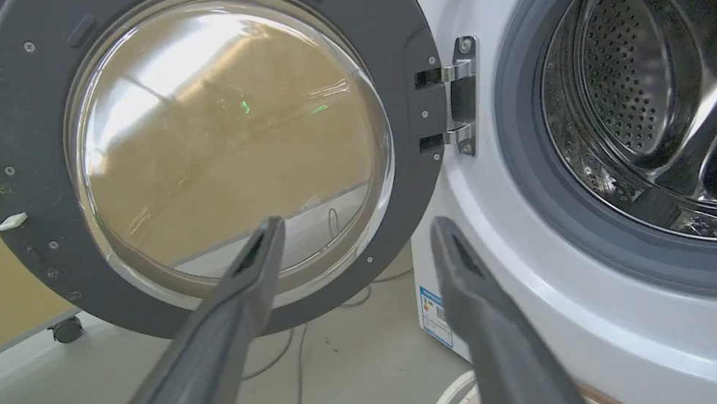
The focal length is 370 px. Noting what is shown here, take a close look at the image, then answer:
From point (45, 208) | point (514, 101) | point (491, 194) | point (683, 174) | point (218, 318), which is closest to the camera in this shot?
point (218, 318)

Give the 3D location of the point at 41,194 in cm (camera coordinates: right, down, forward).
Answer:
(-28.1, -0.7, 30.8)

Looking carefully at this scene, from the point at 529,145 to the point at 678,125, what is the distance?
372 millimetres

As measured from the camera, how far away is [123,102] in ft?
0.990

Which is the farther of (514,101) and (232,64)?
(514,101)

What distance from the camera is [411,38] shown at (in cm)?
37.1

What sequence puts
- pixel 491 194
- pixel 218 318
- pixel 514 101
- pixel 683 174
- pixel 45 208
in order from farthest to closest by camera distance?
pixel 683 174, pixel 491 194, pixel 514 101, pixel 45 208, pixel 218 318

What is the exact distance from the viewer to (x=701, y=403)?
1.111 ft

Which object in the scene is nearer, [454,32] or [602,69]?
[454,32]

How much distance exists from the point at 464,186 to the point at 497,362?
0.442 metres

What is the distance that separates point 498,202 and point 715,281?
0.714ft

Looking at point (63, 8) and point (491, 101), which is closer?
point (63, 8)

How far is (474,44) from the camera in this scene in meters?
0.403

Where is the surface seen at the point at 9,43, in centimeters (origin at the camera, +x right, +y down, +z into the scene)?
(-27.0, -12.3, 26.3)

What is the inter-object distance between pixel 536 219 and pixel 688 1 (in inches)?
16.78

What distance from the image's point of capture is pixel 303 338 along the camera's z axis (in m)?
0.770

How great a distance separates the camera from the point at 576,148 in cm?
65.8

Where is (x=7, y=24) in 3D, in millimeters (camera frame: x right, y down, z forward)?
(-267, -136, 259)

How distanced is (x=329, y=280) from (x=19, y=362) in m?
0.907

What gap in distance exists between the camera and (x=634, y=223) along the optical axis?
1.314 feet

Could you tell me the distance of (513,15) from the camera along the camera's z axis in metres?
0.364

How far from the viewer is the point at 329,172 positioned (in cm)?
37.6

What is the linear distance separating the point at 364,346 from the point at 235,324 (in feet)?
2.320
